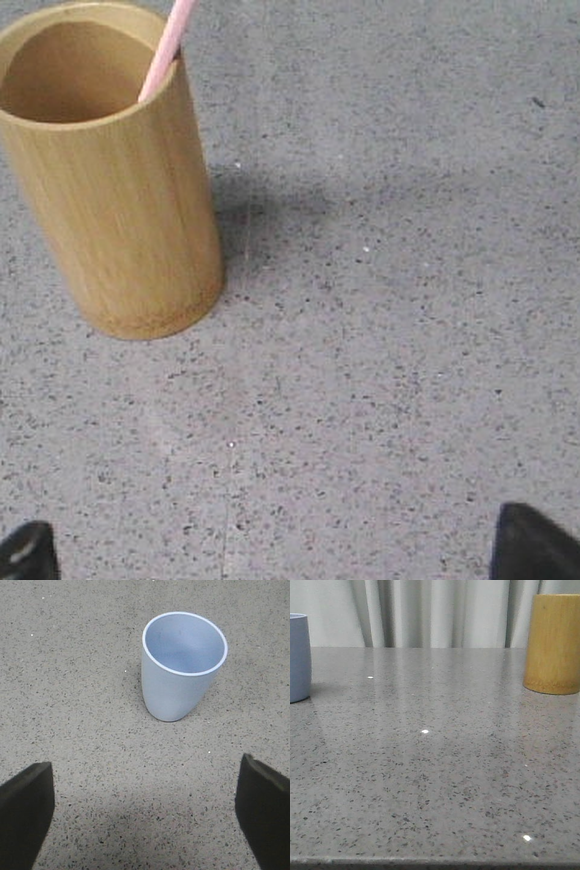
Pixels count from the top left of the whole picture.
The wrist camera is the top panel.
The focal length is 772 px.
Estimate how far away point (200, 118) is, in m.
0.476
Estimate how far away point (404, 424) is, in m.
0.344
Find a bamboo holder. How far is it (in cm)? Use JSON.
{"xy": [105, 181], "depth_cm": 29.4}
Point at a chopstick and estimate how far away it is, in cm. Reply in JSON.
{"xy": [167, 46], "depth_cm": 28.4}
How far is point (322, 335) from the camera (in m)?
0.375
